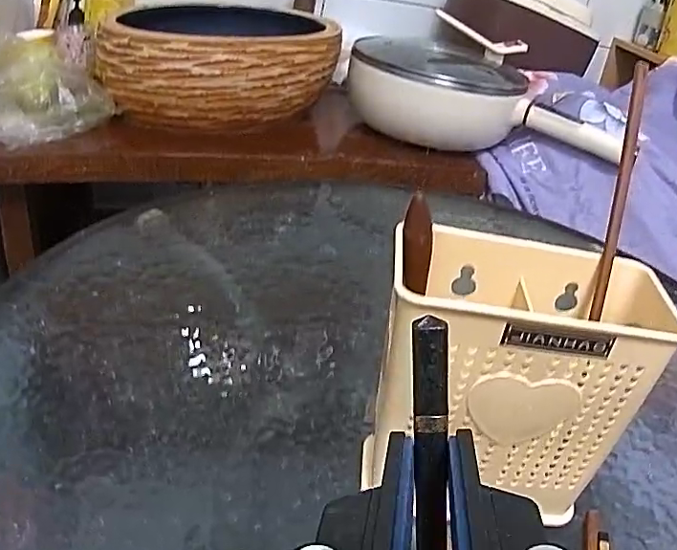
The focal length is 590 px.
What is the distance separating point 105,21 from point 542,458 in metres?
0.812

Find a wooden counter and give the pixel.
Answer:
[207, 155]

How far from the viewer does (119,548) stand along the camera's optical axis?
0.927 ft

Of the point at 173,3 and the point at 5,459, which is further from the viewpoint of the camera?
the point at 173,3

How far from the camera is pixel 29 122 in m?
0.722

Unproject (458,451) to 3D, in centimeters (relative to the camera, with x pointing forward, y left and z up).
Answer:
(11.0, -2.3, -3.5)

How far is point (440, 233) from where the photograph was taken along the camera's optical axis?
0.297 meters

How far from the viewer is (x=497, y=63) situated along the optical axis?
2.863 ft

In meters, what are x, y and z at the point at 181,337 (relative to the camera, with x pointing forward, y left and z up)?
(0.441, 0.122, -0.047)

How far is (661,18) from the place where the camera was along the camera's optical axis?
1109 mm

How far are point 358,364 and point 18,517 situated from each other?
267mm

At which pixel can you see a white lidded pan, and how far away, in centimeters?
(436, 93), 77.0 centimeters

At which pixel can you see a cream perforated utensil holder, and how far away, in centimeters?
(560, 389), 25.9 centimeters

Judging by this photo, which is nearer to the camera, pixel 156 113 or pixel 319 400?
pixel 319 400

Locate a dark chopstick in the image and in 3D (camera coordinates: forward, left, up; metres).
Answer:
(431,380), at (0.121, -0.019, -0.022)

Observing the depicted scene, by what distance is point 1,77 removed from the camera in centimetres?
68.7

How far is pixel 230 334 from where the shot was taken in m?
0.453

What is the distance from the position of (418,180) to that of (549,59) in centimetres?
40.7

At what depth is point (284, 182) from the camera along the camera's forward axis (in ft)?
2.312

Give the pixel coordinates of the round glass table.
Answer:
(130, 380)

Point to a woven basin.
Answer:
(218, 64)

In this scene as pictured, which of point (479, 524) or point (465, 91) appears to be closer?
point (479, 524)

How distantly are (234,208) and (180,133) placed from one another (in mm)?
227
